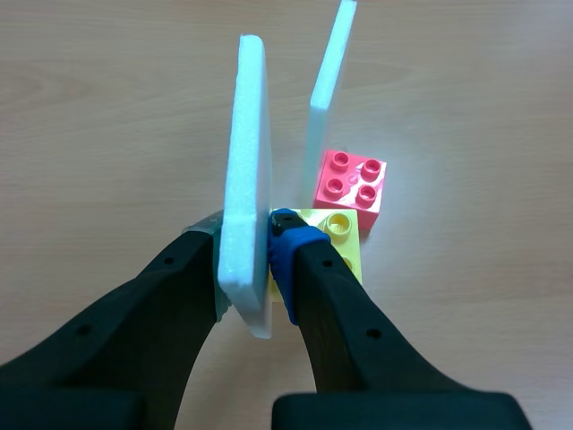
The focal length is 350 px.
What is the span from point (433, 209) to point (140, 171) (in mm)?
172

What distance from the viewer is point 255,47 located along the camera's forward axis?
4.11 inches

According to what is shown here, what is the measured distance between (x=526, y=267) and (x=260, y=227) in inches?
6.92

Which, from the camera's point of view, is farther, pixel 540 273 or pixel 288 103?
pixel 288 103

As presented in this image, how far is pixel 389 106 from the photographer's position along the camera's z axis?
0.237m

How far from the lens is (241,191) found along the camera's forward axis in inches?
3.25

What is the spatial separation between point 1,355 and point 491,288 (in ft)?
0.792

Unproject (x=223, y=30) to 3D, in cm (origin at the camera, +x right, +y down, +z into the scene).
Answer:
(-5.2, -13.7, 26.1)

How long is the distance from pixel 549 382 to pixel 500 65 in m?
0.220

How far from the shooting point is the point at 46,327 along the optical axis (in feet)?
0.534

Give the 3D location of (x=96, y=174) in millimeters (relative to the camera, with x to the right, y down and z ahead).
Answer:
(-113, -23, 201)

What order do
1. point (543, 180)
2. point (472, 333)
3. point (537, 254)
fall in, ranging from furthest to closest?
point (543, 180) > point (537, 254) > point (472, 333)

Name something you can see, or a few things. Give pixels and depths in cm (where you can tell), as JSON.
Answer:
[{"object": "white foam leaf card", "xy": [246, 161], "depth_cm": 8.6}, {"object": "pink brick", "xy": [351, 184], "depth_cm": 17.8}, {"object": "yellow brick", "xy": [336, 236]}]

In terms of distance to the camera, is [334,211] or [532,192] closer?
[334,211]

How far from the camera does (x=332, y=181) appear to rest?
175 mm

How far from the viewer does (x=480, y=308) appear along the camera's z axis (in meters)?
0.181

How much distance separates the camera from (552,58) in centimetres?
26.8

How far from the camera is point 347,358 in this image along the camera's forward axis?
0.198ft
